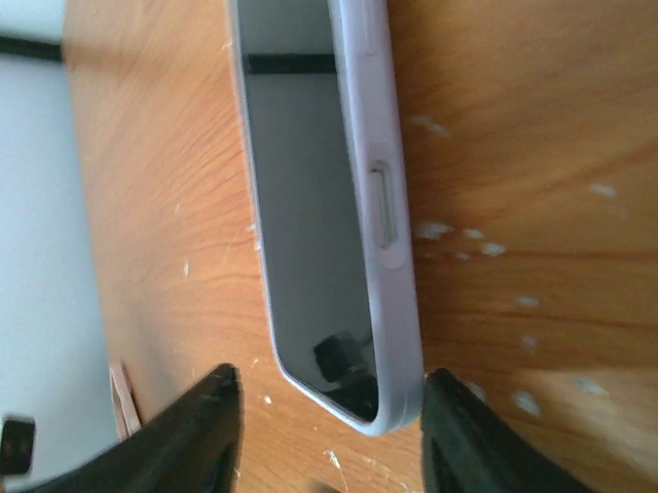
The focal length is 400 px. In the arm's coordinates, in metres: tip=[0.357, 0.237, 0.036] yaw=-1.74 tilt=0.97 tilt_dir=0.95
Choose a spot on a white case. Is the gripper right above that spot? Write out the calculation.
White case: pixel (360, 21)
Spot straight below the gripper: (365, 370)
Offset right in the picture ≈ 0.002 m
Offset up in the picture ≈ 0.083 m
Picture right, in the arm's axes = (cos(yaw), sin(yaw)) = (cos(-1.74), sin(-1.74)) = (-0.168, -0.986)
Picture up, in the arm's axes = (-sin(yaw), cos(yaw)) = (0.986, -0.168)
Move = offset right × picture right + offset up × picture up = 0.002 × (-0.168, -0.986) + 0.083 × (0.986, -0.168) = (0.082, -0.016) m
Goal = tip + move = (0.357, 0.237) + (0.082, -0.016) = (0.439, 0.221) m
Length of the move = √(0.082² + (-0.016)²) = 0.084 m
Lined up (within 0.02 m)? 0.084 ≥ 0.02, so no
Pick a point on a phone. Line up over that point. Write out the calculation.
Phone: pixel (316, 82)
Spot straight below the gripper: (365, 370)
Offset right in the picture ≈ -0.020 m
Offset up in the picture ≈ 0.075 m
Picture right, in the arm's axes = (cos(yaw), sin(yaw)) = (cos(-1.74), sin(-1.74)) = (-0.168, -0.986)
Picture up, in the arm's axes = (-sin(yaw), cos(yaw)) = (0.986, -0.168)
Move = offset right × picture right + offset up × picture up = -0.020 × (-0.168, -0.986) + 0.075 × (0.986, -0.168) = (0.077, 0.007) m
Goal = tip + move = (0.357, 0.237) + (0.077, 0.007) = (0.434, 0.244) m
Length of the move = √(0.077² + 0.007²) = 0.077 m
Lined up before moving (within 0.02 m)? 0.077 ≥ 0.02, so no
